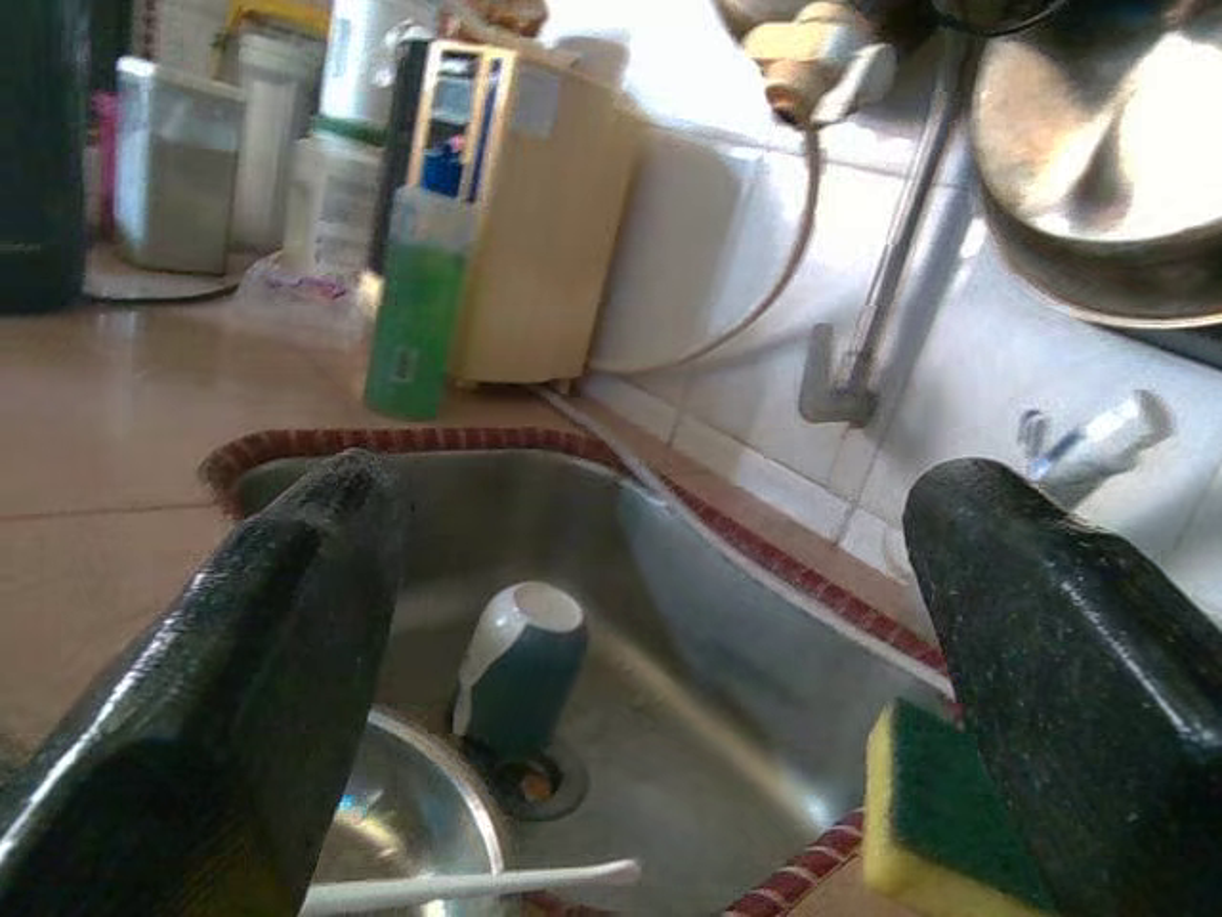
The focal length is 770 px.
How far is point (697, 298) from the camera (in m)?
0.691
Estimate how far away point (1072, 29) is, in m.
0.406
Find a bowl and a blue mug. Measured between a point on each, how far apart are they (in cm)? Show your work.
Bowl: at (413, 816), depth ≈ 23.7 cm
Blue mug: at (524, 658), depth ≈ 50.3 cm
Difference in the image plane ≈ 2.4 cm
Depth difference = 50.3 − 23.7 = 26.6 cm
Straight-line distance = √(difference in the image plane² + depth difference²) = √(2.4² + 26.6²) = 26.7 cm
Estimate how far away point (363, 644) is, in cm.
8.3
